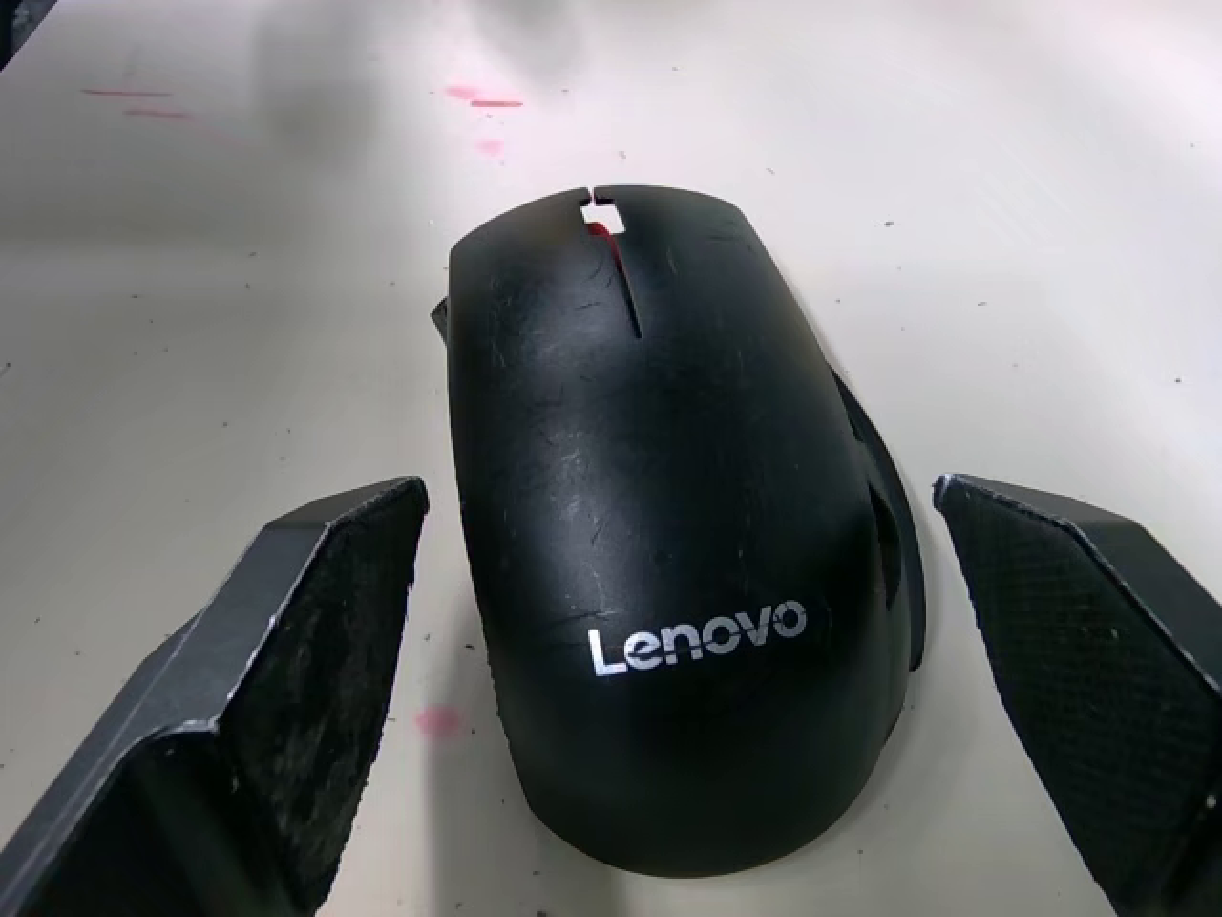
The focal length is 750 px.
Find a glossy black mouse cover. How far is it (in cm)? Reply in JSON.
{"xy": [690, 520], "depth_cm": 9.5}
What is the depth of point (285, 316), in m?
0.17
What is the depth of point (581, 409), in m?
0.11
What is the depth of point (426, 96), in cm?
22.0
